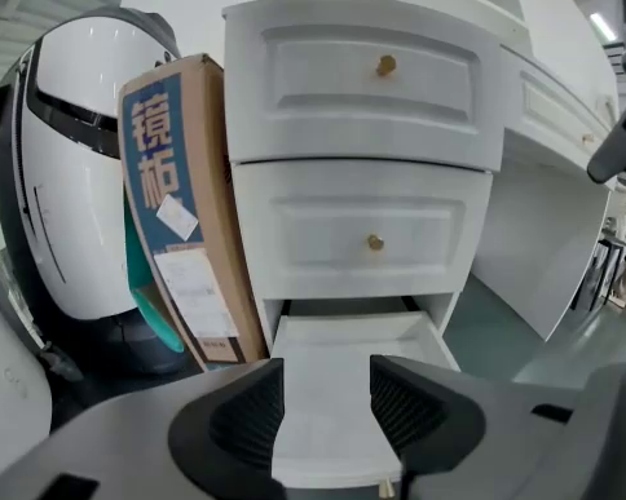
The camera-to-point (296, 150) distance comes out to 22.4 cm.
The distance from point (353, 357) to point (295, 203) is 35.5 cm.
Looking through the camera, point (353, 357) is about 39.9 cm away.
